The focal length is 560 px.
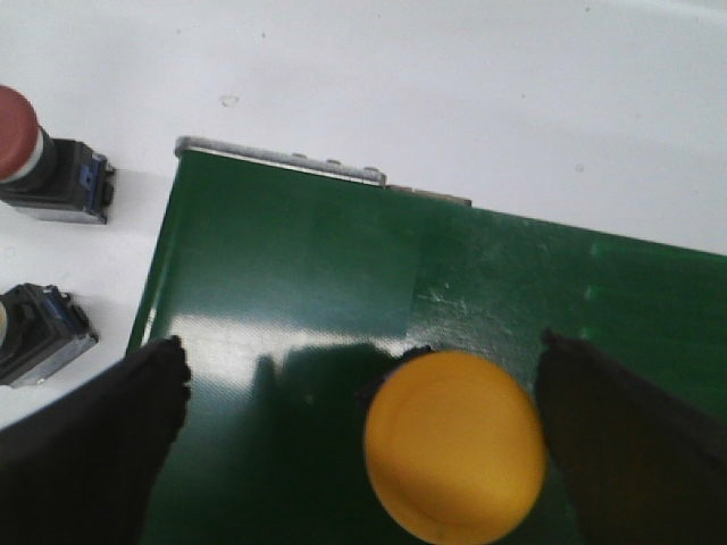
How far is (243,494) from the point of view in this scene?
18.4cm

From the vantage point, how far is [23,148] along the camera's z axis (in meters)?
0.201

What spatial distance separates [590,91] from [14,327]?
28.3 cm

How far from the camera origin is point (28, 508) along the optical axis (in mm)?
66

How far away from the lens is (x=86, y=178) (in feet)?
0.811

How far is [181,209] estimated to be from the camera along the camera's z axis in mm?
204

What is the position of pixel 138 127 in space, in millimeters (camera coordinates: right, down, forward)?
(-114, -60, 281)

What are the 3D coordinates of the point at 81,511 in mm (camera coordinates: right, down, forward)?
(-39, 36, 77)

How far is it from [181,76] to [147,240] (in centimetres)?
8.7

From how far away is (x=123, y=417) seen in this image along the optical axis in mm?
87

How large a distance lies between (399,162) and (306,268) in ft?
0.338

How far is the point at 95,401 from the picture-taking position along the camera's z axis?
0.268ft

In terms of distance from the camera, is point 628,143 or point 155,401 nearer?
point 155,401

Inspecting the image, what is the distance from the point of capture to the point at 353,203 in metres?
0.205

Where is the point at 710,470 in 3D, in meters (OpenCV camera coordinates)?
(0.042, 0.027, 0.067)

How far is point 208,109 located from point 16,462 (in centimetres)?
24.3

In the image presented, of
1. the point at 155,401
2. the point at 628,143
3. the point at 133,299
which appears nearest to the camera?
the point at 155,401

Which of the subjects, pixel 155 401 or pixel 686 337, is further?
pixel 686 337

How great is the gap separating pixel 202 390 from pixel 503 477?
11.6cm

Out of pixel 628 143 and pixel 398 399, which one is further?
pixel 628 143

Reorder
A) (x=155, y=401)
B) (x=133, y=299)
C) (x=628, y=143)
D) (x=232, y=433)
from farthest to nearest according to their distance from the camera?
(x=628, y=143)
(x=133, y=299)
(x=232, y=433)
(x=155, y=401)

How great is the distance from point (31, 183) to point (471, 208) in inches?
6.76

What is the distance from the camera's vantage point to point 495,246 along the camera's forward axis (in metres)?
0.203
